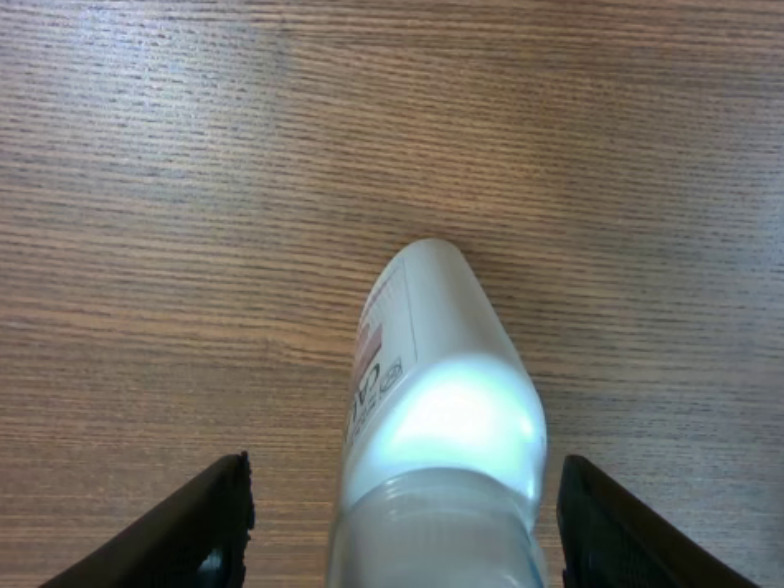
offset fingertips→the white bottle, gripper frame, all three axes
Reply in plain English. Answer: Relative to the jaws and in their own frame, the white bottle is 0.7 cm right, 1.1 cm up and 0.1 cm forward.
